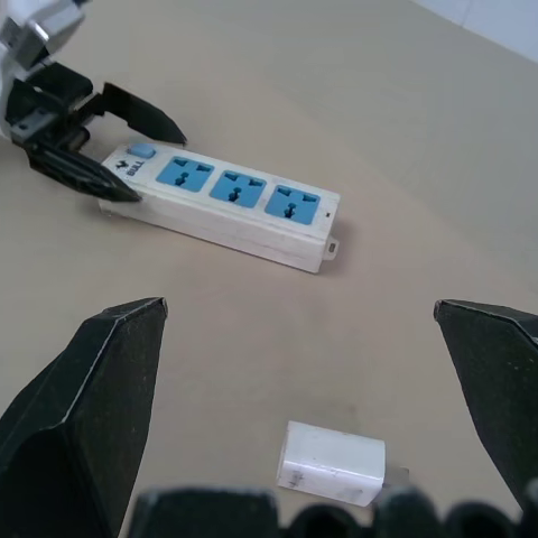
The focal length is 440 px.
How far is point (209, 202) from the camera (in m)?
0.305
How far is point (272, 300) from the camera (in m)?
0.297
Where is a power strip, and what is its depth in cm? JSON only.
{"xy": [253, 212], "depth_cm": 30.4}
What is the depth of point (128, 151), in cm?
33.5
